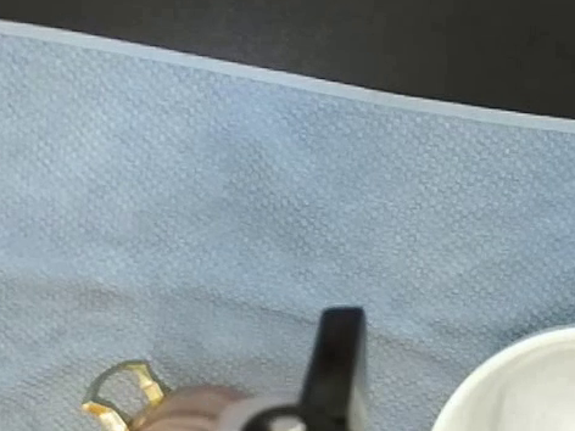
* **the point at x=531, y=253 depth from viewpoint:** 46.1 cm
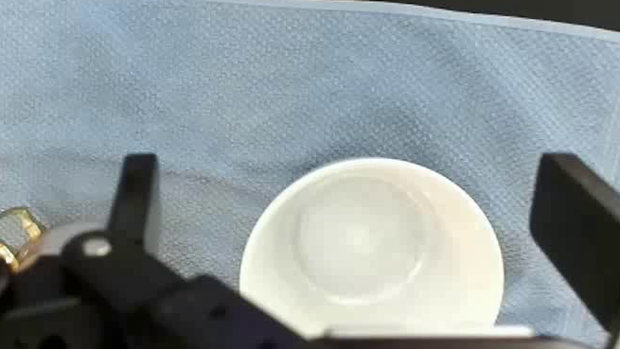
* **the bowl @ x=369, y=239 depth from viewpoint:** 49.7 cm
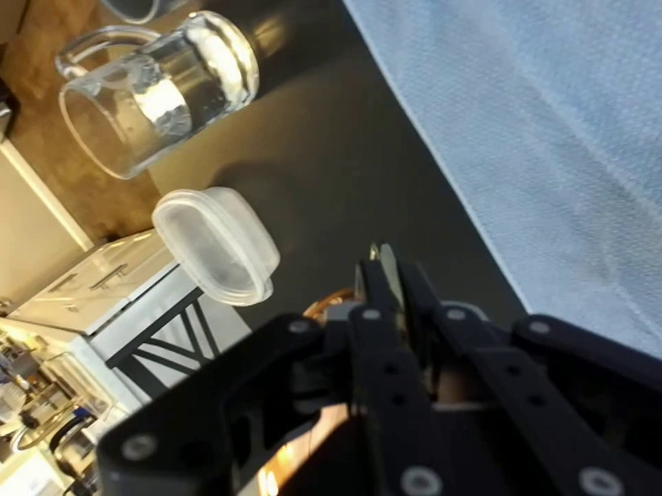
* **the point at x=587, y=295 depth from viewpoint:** 40.3 cm
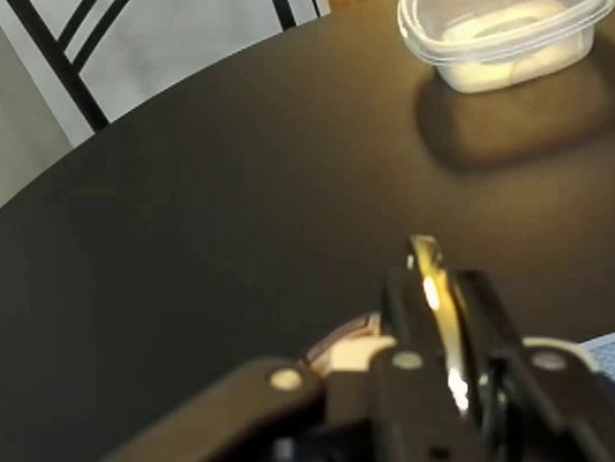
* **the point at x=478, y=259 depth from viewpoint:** 59.4 cm
